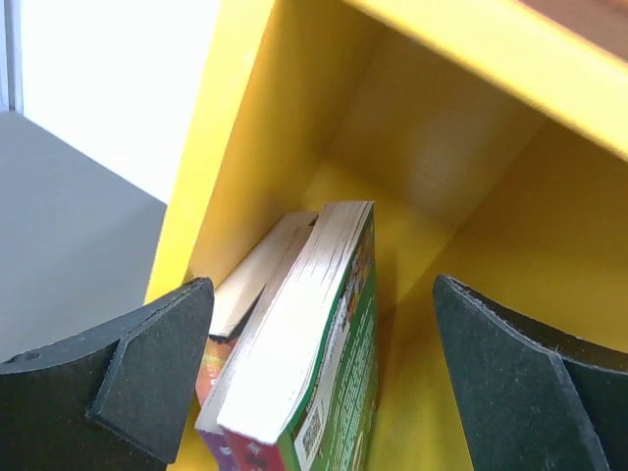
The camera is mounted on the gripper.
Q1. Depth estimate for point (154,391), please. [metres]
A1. 0.100 metres.

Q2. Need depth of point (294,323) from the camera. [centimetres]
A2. 13.4 centimetres.

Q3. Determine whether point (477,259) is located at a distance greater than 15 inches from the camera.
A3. No.

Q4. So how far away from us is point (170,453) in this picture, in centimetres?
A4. 11.0 centimetres.

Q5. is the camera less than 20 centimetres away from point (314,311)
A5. Yes.

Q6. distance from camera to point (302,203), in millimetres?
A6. 323 millimetres.

